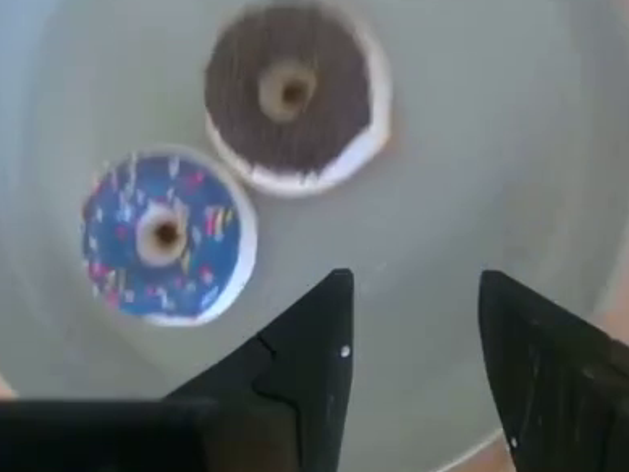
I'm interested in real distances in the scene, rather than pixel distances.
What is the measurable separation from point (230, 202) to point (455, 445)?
0.088 m

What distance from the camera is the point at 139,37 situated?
6.38 inches

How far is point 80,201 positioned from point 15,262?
1.08 inches

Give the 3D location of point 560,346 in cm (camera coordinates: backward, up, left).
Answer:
(-6.9, -1.5, -3.4)

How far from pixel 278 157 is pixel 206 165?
0.077 ft

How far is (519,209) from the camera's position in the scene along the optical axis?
13.8 centimetres

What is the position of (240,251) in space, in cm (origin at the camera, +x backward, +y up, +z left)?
(-14.5, -0.4, 2.0)

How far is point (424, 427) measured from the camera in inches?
5.65

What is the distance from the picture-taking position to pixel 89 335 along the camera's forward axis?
171 millimetres

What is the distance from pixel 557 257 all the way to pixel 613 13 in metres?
0.065

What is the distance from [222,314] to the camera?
6.19 inches

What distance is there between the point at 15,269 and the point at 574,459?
166mm

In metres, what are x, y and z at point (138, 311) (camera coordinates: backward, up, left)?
(-0.151, -0.020, 0.048)

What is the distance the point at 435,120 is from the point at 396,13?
1.28 inches

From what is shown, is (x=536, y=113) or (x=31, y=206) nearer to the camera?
(x=536, y=113)

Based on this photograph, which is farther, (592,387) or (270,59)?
(270,59)

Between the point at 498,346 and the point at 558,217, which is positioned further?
the point at 558,217

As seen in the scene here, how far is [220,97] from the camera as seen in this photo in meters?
0.138

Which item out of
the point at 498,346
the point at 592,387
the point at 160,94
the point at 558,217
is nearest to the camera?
the point at 592,387

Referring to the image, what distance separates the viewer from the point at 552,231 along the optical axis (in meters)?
0.135

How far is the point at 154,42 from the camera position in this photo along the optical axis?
6.34 inches

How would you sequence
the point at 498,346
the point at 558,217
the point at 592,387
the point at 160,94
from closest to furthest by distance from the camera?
1. the point at 592,387
2. the point at 498,346
3. the point at 558,217
4. the point at 160,94

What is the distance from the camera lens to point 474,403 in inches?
5.48
